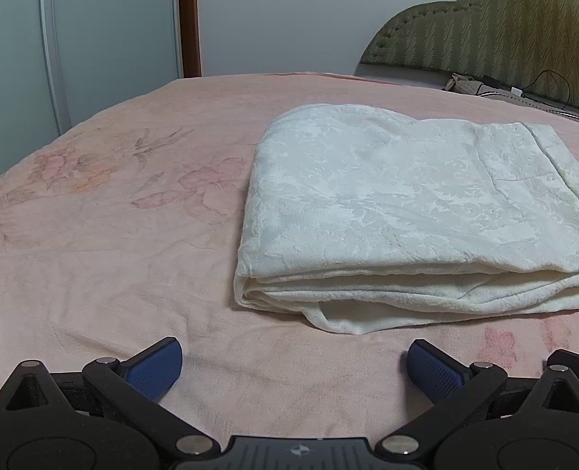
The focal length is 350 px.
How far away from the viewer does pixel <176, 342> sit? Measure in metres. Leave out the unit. 0.131
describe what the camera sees A gripper with two blue-padded fingers faces a folded white cloth lying on a bed with a pink floral cover, with a padded headboard in the background.
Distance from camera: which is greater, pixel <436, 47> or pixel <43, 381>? pixel <436, 47>
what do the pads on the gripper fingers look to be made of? Blue rubber or soft plastic
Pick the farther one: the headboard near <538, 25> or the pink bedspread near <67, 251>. headboard
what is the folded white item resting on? It's on top of the pink floral bed cover.
